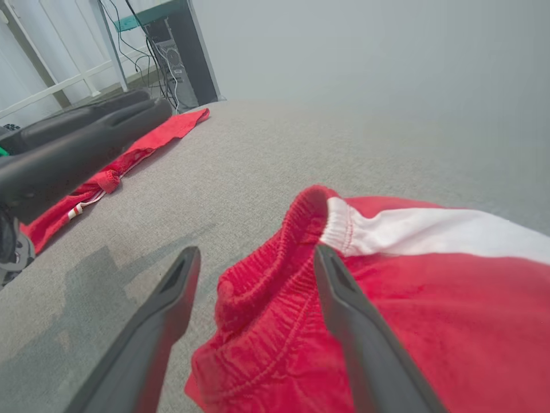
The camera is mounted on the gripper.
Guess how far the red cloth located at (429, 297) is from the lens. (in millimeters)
Around 117 mm.

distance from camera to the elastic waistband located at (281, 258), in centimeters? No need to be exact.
Around 13 cm.

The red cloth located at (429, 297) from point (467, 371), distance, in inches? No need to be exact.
Around 1 in.

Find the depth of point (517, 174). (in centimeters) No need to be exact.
Around 22 cm.

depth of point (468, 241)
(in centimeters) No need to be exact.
Around 14 cm.

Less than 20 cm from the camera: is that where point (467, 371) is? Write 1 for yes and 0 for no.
1

